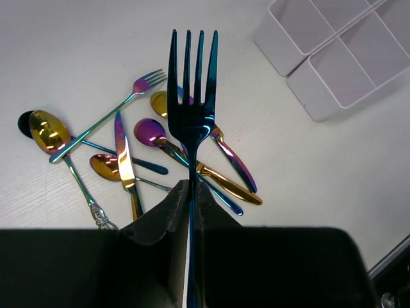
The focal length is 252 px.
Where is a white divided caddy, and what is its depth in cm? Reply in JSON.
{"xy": [308, 59], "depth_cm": 36.1}
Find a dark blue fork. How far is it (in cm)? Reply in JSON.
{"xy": [191, 122], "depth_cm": 13.0}
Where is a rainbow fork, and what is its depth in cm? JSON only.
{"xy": [143, 82], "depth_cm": 37.3}
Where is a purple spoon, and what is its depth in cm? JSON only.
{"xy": [148, 130], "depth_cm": 36.1}
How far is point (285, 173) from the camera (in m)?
0.40
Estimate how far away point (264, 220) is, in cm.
38.2
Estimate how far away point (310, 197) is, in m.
0.40
